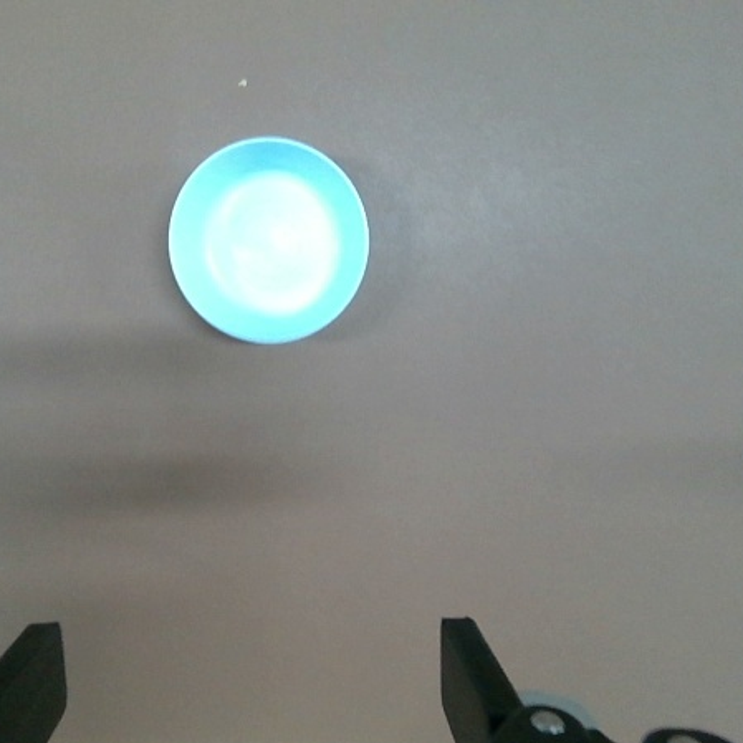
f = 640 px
How far would my fingertips travel in a straight line to get to the blue bowl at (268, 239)?
(a) 18 inches
(b) 26 inches
(c) 12 inches
(d) 8 inches
=> c
